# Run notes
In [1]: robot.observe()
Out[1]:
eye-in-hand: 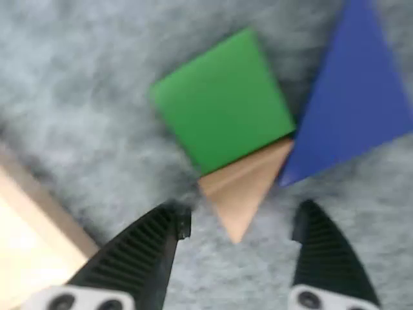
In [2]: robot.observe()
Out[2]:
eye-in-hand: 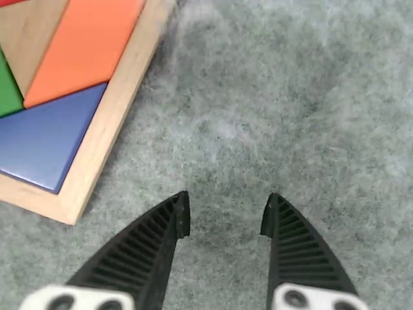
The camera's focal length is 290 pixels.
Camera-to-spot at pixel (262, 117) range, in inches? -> 5.5 inches
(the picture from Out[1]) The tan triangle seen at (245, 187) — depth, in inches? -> 4.1 inches
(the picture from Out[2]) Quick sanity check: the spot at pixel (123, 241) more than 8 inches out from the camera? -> Nope
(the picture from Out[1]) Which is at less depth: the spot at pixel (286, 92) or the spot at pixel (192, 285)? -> The spot at pixel (286, 92)
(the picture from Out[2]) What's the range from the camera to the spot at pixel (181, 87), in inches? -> 5.2 inches
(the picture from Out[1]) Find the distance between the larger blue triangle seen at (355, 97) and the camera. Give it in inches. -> 3.4 inches
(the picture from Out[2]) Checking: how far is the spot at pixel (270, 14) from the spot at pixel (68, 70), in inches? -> 3.6 inches
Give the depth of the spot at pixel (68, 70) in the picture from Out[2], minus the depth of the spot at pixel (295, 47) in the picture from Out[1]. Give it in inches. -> 0.9 inches
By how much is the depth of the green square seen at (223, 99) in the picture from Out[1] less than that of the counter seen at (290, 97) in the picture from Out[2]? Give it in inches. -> 2.0 inches
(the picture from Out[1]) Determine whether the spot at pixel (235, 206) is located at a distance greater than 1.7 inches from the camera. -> Yep
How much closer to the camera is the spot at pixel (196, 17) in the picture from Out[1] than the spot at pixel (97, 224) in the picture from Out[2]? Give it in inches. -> 1.5 inches
